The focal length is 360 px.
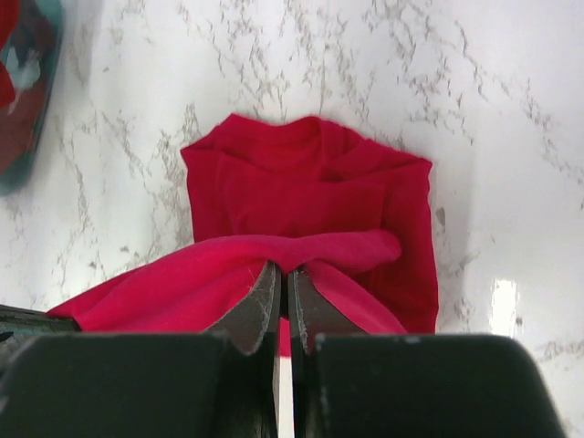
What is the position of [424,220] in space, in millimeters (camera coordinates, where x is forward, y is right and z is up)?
(280, 106, 0)

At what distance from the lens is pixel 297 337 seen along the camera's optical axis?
0.074 m

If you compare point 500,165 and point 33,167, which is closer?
point 500,165

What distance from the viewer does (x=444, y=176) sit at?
0.284 metres

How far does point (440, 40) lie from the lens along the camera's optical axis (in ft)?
0.934

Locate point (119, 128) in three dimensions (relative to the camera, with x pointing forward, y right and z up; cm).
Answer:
(43.7, -21.1, 11.3)

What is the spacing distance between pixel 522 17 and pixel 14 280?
2.274 feet

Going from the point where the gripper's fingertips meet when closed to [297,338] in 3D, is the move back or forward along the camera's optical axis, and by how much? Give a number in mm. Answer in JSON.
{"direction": "back", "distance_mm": 76}

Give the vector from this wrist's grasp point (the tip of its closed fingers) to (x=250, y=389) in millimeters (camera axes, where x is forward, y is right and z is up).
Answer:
(-97, -4, -4)

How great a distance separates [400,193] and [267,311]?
22.1 centimetres

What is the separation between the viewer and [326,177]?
316mm

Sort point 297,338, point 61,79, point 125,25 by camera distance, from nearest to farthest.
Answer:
point 297,338
point 125,25
point 61,79

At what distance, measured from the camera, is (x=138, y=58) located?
16.65 inches

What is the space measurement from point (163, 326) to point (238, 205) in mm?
169

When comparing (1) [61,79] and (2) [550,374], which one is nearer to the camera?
(2) [550,374]

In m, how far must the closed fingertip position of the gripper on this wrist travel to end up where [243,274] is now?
0.024

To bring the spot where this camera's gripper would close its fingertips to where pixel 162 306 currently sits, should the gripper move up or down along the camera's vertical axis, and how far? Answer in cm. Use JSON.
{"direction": "down", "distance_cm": 2.5}

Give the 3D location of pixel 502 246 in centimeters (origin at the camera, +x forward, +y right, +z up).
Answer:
(26.8, 16.1, -2.0)

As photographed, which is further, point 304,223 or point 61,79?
point 61,79

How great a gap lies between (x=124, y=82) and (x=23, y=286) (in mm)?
343

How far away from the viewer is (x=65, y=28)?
480mm

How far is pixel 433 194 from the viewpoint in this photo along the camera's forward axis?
0.288m

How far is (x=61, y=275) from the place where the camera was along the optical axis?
48.7 cm

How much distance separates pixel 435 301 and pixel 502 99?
16.2cm

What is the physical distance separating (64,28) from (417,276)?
0.547 meters

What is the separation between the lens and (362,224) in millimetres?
296

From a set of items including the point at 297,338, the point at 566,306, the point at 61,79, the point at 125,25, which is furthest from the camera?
the point at 61,79
